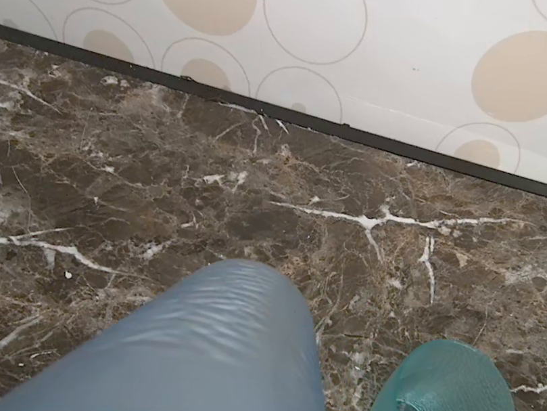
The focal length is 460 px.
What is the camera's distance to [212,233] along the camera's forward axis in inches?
17.31

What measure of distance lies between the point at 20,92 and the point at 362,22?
1.147ft

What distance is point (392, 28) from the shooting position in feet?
1.49

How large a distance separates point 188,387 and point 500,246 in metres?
0.46

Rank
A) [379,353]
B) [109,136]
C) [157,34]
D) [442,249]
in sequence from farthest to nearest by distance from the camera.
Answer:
[157,34] → [109,136] → [442,249] → [379,353]

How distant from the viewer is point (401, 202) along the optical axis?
0.47 meters

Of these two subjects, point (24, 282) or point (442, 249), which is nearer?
point (24, 282)

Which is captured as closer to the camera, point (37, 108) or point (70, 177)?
point (70, 177)

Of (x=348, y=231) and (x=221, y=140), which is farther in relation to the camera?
(x=221, y=140)

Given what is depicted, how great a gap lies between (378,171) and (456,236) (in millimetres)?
106

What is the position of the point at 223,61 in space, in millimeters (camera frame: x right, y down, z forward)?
(-52, -150, 539)

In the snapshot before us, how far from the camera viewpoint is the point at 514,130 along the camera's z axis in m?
0.50

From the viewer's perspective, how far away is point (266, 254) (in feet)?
1.41

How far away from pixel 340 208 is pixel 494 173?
8.43 inches

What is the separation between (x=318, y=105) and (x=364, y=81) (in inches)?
2.54

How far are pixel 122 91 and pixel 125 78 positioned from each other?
0.064ft

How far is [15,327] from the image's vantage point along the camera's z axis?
38.2 cm

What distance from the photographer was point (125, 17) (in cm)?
53.2

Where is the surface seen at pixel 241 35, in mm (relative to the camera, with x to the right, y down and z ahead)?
(-29, -167, 509)

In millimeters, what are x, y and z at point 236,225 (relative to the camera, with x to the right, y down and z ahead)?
(-32, 20, 445)

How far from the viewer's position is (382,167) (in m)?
0.50

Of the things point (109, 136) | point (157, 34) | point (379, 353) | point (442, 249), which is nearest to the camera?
point (379, 353)

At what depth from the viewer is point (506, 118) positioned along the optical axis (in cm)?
49.1
